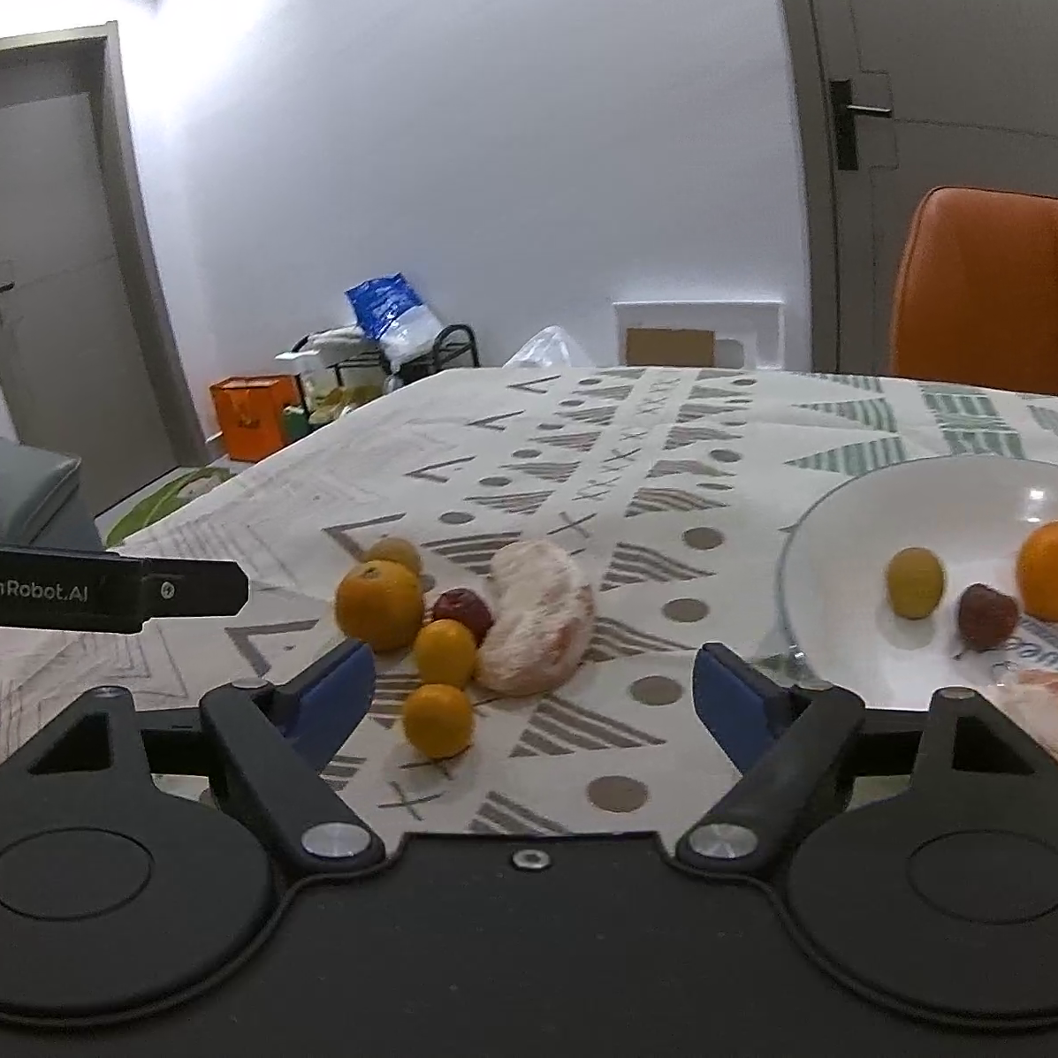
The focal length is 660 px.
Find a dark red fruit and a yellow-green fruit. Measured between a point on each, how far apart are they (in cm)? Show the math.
Dark red fruit: pixel (460, 605), depth ≈ 25.6 cm
Yellow-green fruit: pixel (912, 573), depth ≈ 21.5 cm
Gap across the image ≈ 17.0 cm
Depth gap = 25.6 - 21.5 = 4.1 cm
Distance = sqrt(gap across the image^2 + depth gap^2) = sqrt(17.0^2 + 4.1^2) = 17.5 cm
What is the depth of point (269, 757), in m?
0.07
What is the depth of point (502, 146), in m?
1.70
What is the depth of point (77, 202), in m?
2.04
